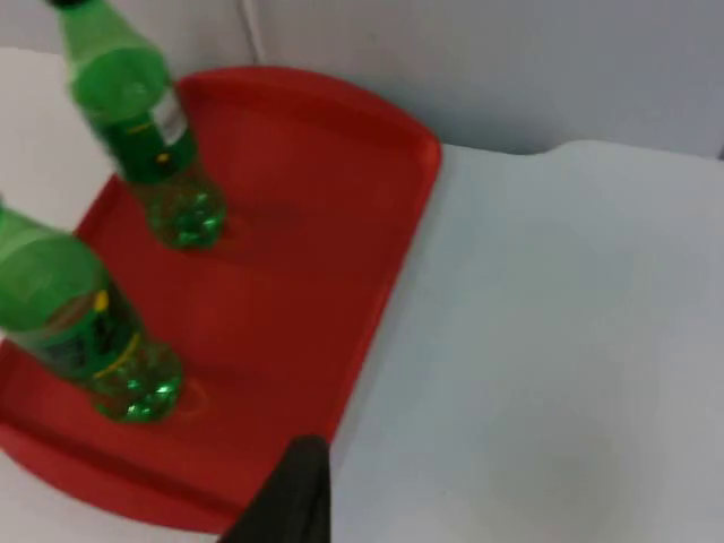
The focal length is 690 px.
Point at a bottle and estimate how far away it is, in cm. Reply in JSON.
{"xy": [119, 78], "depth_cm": 40.6}
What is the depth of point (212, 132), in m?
0.61
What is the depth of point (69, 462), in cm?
46.4
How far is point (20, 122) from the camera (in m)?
0.63
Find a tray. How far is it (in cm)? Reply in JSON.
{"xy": [325, 172], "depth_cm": 58.4}
